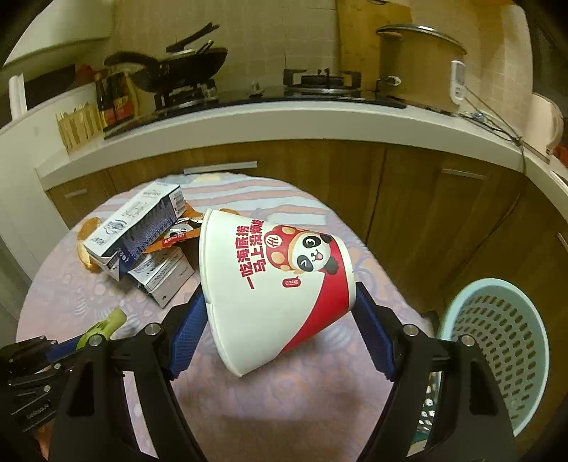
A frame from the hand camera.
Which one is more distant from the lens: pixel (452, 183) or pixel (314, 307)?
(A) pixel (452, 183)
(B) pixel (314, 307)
A
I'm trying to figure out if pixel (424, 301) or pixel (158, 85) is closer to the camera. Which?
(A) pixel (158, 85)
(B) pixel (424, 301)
A
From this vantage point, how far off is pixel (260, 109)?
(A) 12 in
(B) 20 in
A
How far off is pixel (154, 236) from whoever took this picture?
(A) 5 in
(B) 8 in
B
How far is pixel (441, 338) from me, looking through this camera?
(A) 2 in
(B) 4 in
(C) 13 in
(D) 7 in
D
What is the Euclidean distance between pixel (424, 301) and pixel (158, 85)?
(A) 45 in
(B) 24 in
A
